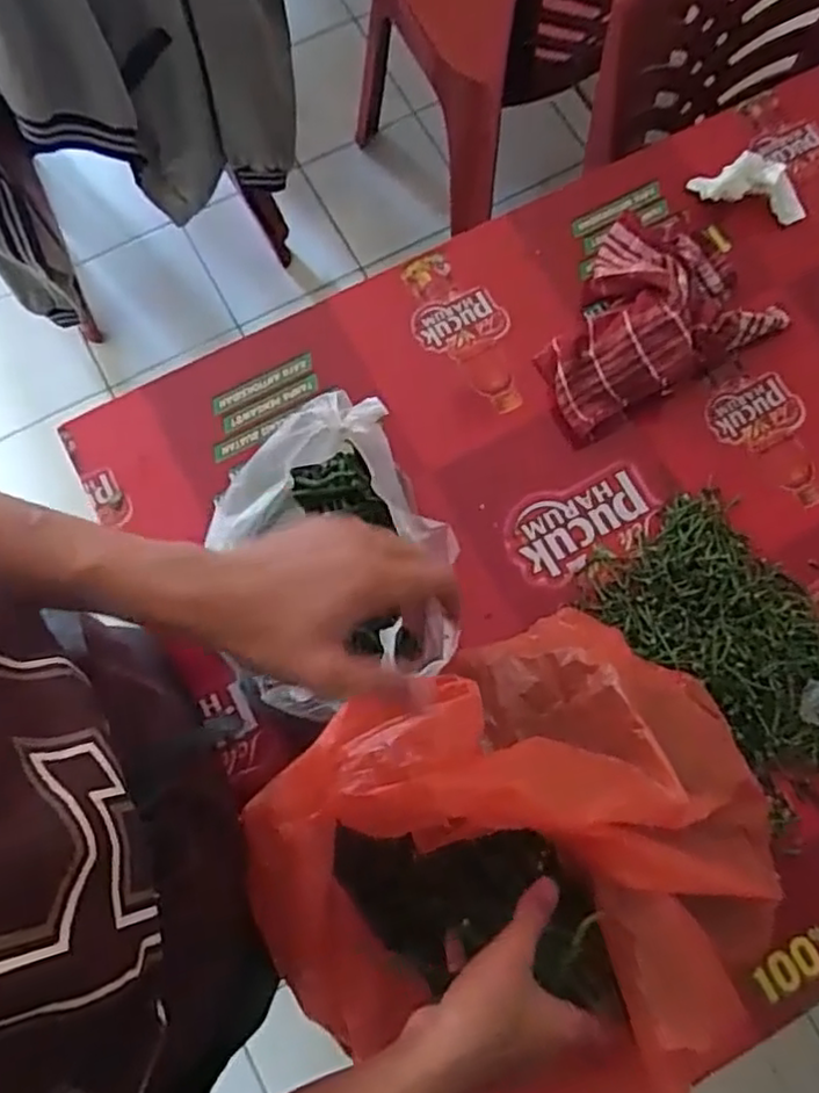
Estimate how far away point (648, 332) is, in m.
0.728
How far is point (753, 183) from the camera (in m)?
0.795
